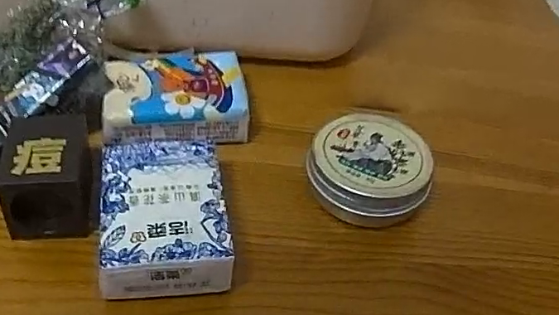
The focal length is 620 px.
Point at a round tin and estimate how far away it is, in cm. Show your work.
Position in the image: (367, 166)
Opposite edges: (306, 160), (431, 179)
Apparent span = sqrt((431 - 306)**2 + (179 - 160)**2) = 126 px
Real span ~ 5.2 cm
Depth = focal length * real span / apparent span = 620 * 5.2 / 126 = 25.6 cm
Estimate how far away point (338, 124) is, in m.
0.27
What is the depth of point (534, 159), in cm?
29.6
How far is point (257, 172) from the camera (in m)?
0.27
